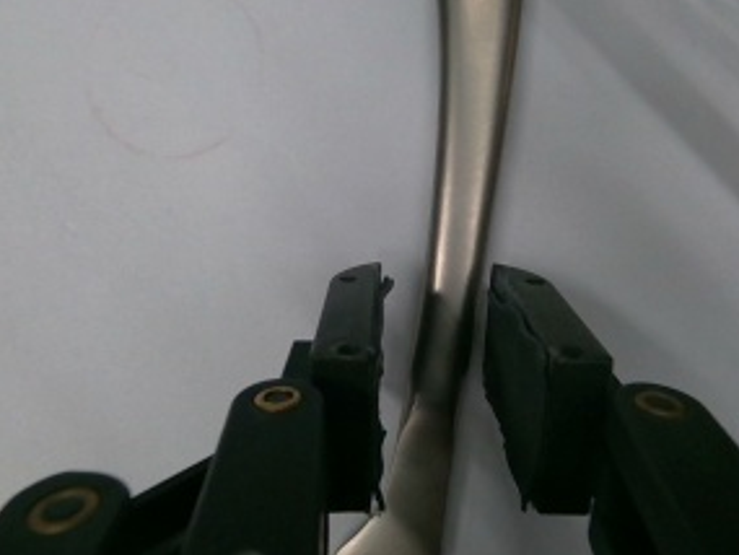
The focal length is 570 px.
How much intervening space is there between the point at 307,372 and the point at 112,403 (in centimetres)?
6.2

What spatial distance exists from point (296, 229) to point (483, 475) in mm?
62

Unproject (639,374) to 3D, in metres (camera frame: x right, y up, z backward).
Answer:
(0.053, -0.019, -0.110)

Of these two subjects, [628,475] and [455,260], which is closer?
[628,475]

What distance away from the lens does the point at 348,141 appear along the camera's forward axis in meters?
0.115

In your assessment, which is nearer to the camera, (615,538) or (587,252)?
(615,538)

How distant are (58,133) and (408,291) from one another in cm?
8.2

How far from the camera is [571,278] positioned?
111mm

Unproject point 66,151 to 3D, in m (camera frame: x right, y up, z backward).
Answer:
(-0.065, 0.027, -0.120)

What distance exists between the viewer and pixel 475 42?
0.112 m

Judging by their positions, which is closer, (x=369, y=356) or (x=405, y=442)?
(x=369, y=356)

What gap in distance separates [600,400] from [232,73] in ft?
0.309

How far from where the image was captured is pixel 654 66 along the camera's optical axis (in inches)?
4.33

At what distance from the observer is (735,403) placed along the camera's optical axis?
0.108 m

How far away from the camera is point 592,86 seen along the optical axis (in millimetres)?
111

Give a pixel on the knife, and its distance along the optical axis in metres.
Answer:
(462,216), 0.111 metres

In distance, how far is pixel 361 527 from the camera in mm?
108

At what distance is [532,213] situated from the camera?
0.112m
